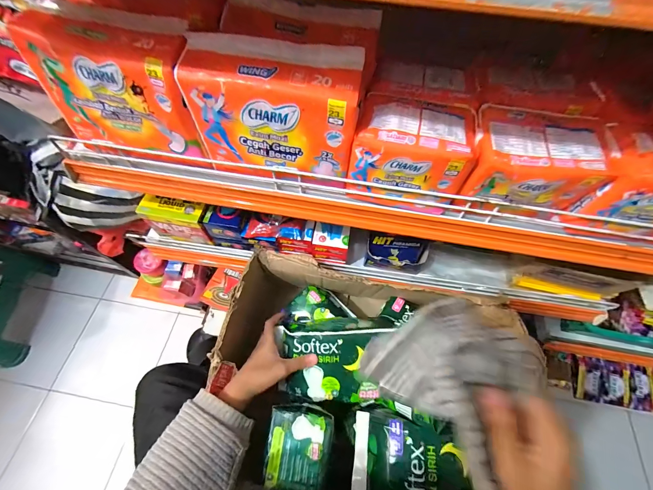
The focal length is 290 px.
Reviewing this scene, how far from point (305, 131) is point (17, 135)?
0.617 m

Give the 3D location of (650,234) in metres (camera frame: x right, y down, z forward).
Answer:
(0.375, -0.012, 0.331)

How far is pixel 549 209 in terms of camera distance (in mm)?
331

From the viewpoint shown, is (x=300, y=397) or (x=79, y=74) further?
(x=300, y=397)

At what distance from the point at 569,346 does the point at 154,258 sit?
128.2 cm

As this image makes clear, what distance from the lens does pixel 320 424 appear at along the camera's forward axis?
0.381 meters

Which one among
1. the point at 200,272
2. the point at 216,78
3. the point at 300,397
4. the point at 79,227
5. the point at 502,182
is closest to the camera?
the point at 216,78

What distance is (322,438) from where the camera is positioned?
374 millimetres

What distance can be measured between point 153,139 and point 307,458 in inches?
17.64

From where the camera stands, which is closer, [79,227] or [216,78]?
[216,78]

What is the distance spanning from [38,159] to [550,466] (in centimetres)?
80.9

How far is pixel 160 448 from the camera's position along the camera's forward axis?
0.318 meters

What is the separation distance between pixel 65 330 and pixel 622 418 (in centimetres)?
188.6

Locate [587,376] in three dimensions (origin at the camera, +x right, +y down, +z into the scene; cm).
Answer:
(75.1, 37.8, 82.3)

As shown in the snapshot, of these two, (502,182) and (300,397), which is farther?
(300,397)

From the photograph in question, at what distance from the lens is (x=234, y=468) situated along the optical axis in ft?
1.112

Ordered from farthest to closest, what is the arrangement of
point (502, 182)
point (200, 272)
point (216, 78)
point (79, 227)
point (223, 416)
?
point (200, 272) → point (79, 227) → point (223, 416) → point (502, 182) → point (216, 78)

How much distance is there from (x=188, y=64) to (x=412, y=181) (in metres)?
0.255

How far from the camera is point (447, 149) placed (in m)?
0.281

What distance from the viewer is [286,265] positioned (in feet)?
1.607

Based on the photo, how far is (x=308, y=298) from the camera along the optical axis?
540 mm

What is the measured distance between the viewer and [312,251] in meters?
0.502

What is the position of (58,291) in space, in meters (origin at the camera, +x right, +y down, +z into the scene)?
(-0.999, 0.175, 1.066)
